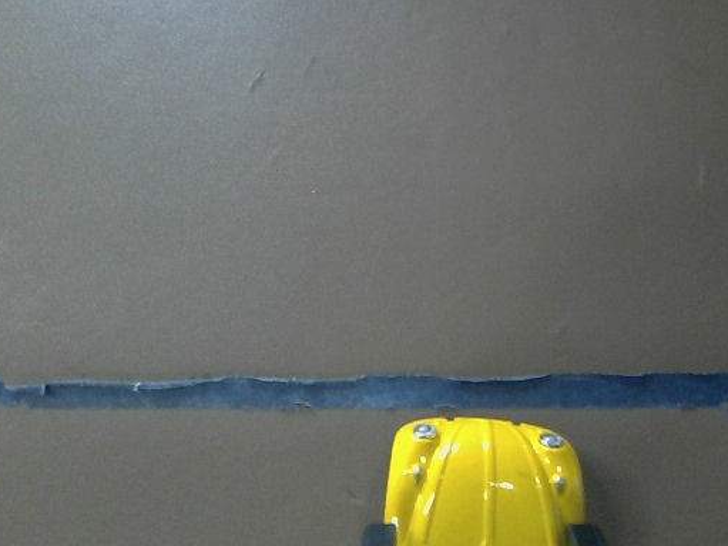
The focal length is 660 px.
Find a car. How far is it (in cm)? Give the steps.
Pixel: (472, 481)
Opposite edges: (388, 481), (581, 481)
Apparent size = 581 - 388 = 193 px
Physical size ≈ 4.5 cm
Depth = focal length · physical size / apparent size = 660 · 4.5 / 193 = 15.4 cm
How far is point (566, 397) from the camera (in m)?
0.192
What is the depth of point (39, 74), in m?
0.235
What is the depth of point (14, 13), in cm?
24.6
